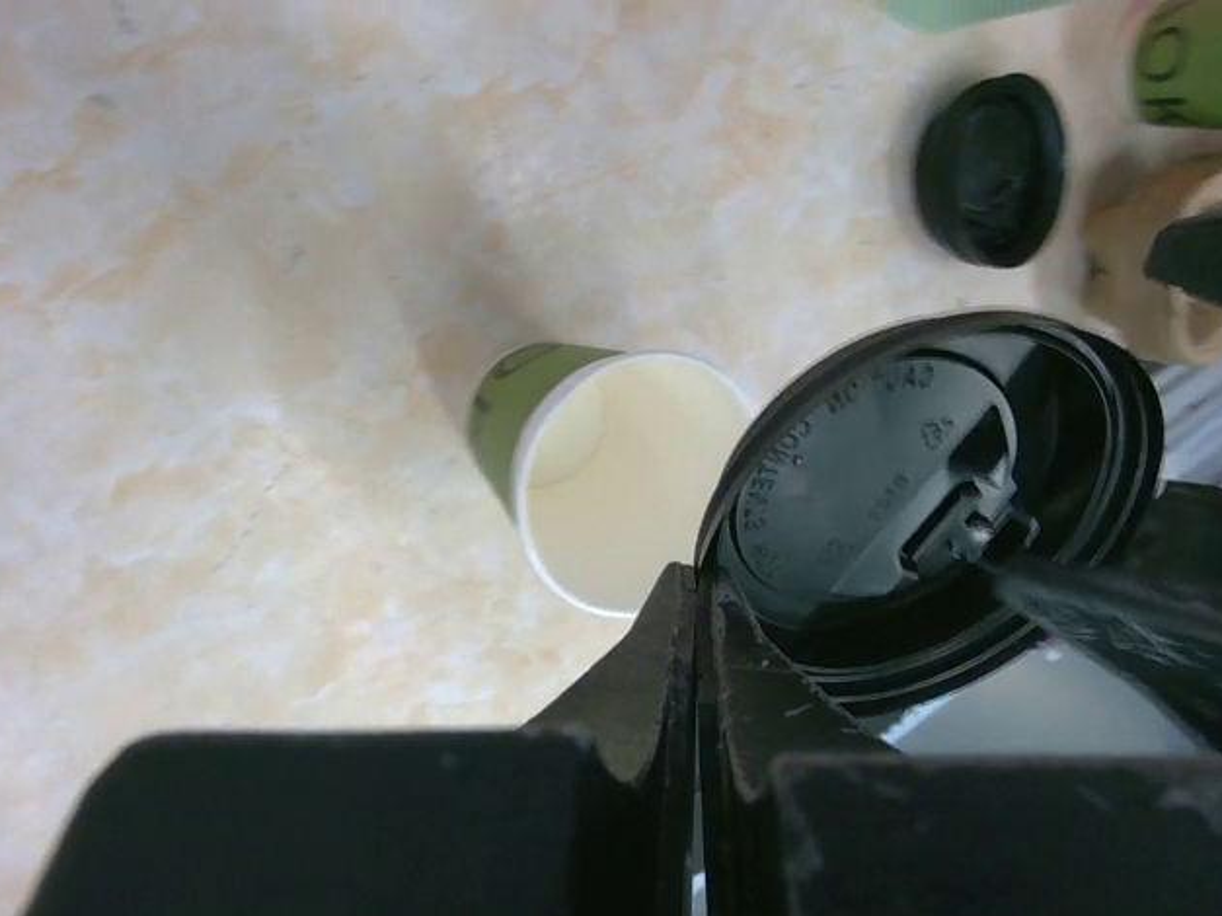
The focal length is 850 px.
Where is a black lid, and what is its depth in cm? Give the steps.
Location: (991, 145)
Edges: (990, 80), (990, 266)
Size in the image = 266 - 80 = 186 px
Real size ~ 8.8 cm
Depth = focal length * real size / size in the image = 850 * 8.8 / 186 = 40.2 cm
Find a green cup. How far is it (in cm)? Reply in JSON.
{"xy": [1209, 53], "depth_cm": 42.9}
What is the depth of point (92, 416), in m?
0.281
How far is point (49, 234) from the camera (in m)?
0.262
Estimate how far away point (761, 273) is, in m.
0.398
